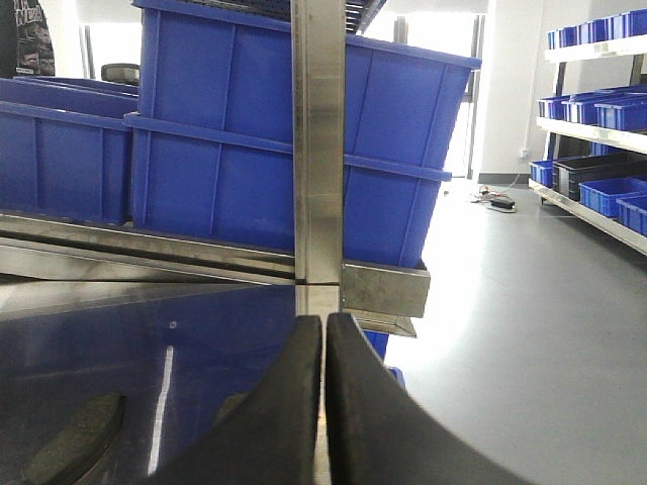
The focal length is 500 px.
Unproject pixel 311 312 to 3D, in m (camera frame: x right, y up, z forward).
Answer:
(-0.012, -0.101, 0.591)

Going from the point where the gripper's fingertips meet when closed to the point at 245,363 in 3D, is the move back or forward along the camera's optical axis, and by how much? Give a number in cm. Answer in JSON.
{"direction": "forward", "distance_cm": 35.3}

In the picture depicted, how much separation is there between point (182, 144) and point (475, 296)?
2209 mm

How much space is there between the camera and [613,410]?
5.631 ft

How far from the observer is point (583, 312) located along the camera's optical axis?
7.979 ft

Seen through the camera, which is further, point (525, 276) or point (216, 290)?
point (525, 276)

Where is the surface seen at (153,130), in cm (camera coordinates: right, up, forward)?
(-23.3, 13.4, 69.5)

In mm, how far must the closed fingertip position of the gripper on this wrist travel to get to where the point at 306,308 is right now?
483

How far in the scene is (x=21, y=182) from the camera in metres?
0.781

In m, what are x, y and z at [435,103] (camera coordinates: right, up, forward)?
(0.155, 0.170, 0.686)

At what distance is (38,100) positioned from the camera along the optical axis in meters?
1.016

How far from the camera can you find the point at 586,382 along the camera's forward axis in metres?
1.883

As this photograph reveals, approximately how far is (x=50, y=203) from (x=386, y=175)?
0.525m

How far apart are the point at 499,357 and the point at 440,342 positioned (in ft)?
0.810

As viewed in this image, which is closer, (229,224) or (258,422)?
(258,422)

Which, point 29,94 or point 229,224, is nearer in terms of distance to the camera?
point 229,224

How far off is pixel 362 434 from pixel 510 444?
5.675 feet

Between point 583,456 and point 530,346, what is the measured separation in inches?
26.07

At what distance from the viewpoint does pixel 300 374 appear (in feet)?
0.289

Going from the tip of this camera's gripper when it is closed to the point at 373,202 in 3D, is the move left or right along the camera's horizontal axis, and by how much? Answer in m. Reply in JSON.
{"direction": "right", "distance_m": 0.075}

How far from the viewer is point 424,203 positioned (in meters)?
0.729

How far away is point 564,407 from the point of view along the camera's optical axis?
1.740 meters

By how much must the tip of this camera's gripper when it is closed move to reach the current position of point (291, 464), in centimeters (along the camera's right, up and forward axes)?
(-0.4, 0.1, -5.8)

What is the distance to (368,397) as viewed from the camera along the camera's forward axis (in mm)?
81

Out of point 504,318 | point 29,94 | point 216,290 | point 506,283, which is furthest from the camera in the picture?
point 506,283

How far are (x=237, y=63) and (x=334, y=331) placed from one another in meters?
0.630

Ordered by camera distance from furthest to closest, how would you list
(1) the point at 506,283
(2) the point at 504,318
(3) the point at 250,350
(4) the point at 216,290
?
(1) the point at 506,283 > (2) the point at 504,318 > (4) the point at 216,290 > (3) the point at 250,350
